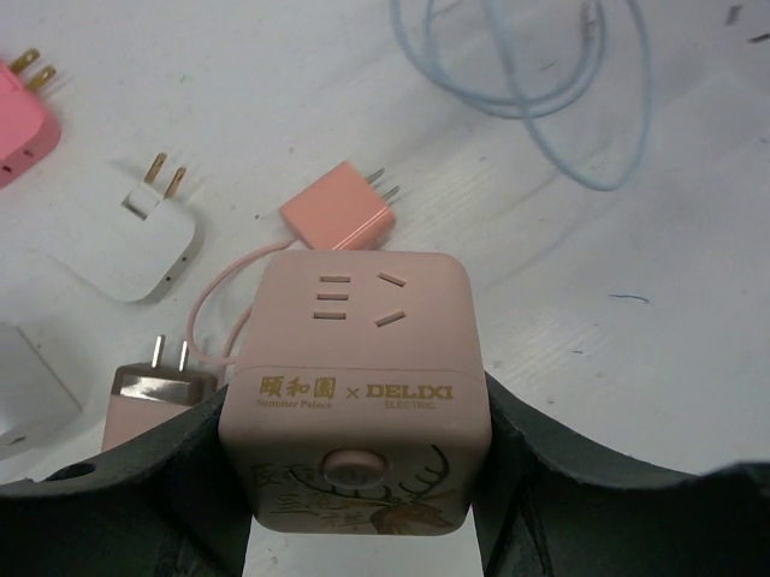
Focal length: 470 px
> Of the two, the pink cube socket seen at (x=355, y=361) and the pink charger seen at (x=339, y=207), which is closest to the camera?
The pink cube socket.
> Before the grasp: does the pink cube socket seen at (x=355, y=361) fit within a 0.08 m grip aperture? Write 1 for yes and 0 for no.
1
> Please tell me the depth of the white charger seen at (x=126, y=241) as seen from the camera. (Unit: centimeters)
Roughly 22.7 cm.
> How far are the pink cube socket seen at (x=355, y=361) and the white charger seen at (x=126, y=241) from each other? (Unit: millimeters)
Roughly 181 mm.
